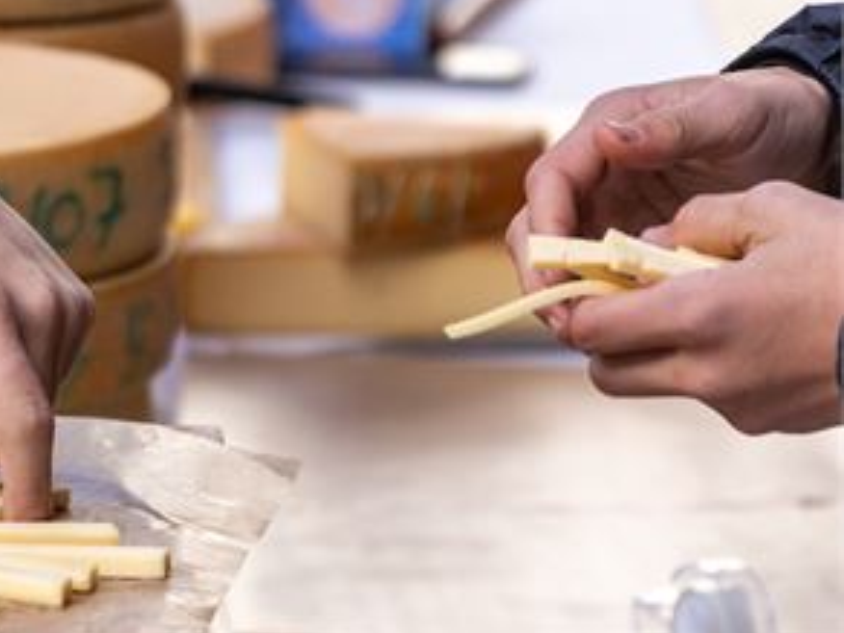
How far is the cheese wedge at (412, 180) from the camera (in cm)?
261.9
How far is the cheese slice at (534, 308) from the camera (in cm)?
168.2
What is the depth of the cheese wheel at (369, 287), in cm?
262.9
